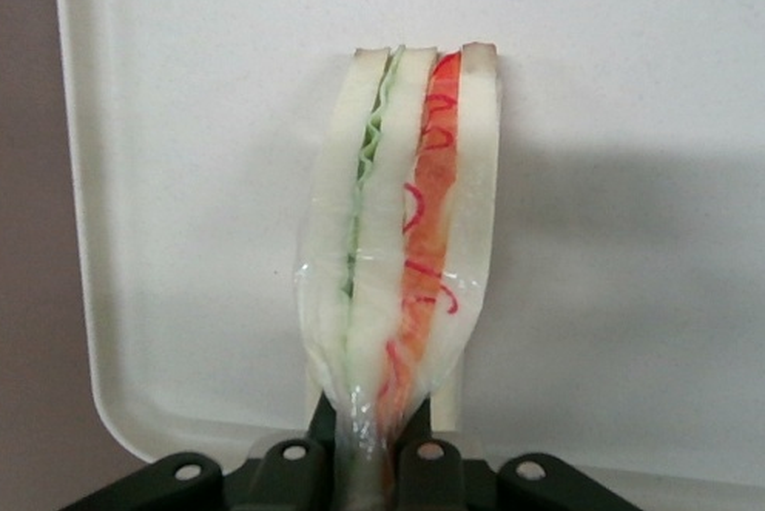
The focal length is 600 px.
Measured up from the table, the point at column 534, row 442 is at 0 cm.
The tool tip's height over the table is 7 cm.
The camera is 21 cm above the table.
